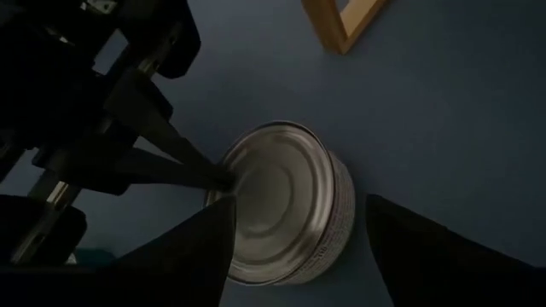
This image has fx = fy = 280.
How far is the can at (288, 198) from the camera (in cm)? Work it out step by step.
Actual size ≈ 9.1 cm
Opposite edges: (284, 121), (294, 283)
Apparent size = √((294 − 284)² + (283 − 121)²) = 162 px
Depth = focal length × actual size ÷ apparent size = 280 × 9.1 ÷ 162 = 15.7 cm
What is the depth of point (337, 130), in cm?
18.6
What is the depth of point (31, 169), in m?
0.370
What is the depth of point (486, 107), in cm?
14.9
